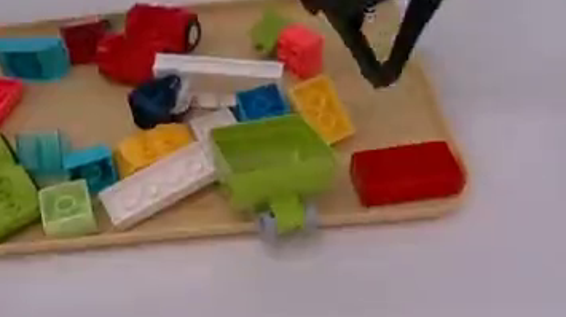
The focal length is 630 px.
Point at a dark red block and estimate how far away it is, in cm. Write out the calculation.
Position in the image: (407, 172)
Edges: (351, 181), (460, 166)
Size in the image = sqrt((460 - 351)^2 + (181 - 166)^2) = 110 px
True size ≈ 6.9 cm
Distance = focal length * true size / size in the image = 630 * 6.9 / 110 = 39.5 cm
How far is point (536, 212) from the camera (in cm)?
40.3
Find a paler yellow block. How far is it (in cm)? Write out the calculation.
Position in the image: (137, 152)
Edges: (117, 162), (186, 125)
Size in the image = sqrt((186 - 117)^2 + (162 - 125)^2) = 78 px
True size ≈ 5.6 cm
Distance = focal length * true size / size in the image = 630 * 5.6 / 78 = 45.2 cm
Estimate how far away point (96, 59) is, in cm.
51.3
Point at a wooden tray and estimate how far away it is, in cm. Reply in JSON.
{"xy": [85, 105], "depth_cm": 50.6}
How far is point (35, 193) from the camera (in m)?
0.411
